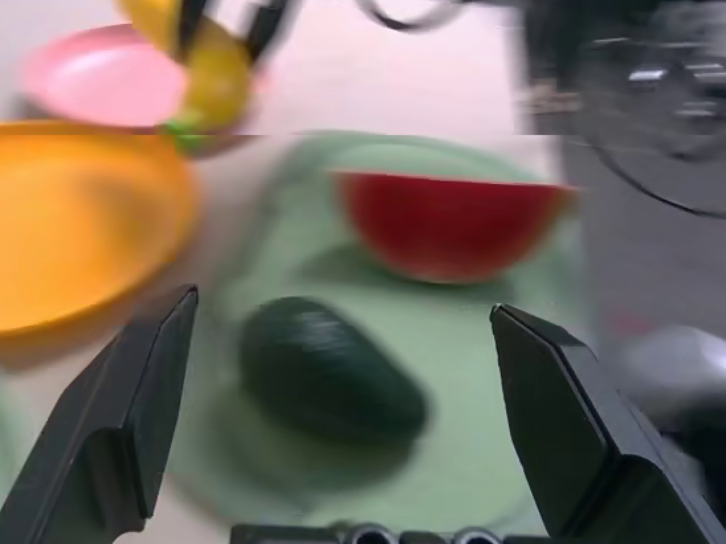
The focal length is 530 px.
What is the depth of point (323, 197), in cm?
36.9
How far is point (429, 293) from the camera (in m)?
0.31
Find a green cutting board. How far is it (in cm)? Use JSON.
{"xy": [253, 471], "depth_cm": 22.7}
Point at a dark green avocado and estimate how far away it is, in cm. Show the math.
Position in the image: (311, 369)
Endpoints: (247, 322), (407, 442)
Size in the image = sqrt((407 - 247)^2 + (442 - 322)^2) = 200 px
Physical size ≈ 8.4 cm
Distance from the camera = focal length * physical size / size in the image = 530 * 8.4 / 200 = 22.3 cm
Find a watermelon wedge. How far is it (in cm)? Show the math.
Position in the image: (436, 229)
Endpoints: (352, 223), (543, 237)
Size in the image = sqrt((543 - 352)^2 + (237 - 223)^2) = 192 px
Physical size ≈ 11.0 cm
Distance from the camera = focal length * physical size / size in the image = 530 * 11.0 / 192 = 30.4 cm
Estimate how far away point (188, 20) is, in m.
0.28
